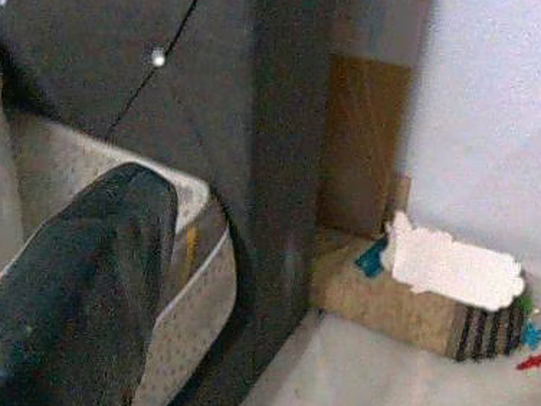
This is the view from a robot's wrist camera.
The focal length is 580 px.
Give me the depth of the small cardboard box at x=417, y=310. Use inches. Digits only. 40.0
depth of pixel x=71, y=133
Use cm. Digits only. 82.8
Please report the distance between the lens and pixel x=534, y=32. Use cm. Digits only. 85.0
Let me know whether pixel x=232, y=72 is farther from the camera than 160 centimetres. no
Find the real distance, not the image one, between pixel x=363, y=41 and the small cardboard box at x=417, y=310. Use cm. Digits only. 46.9
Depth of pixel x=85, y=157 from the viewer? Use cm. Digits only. 78.9
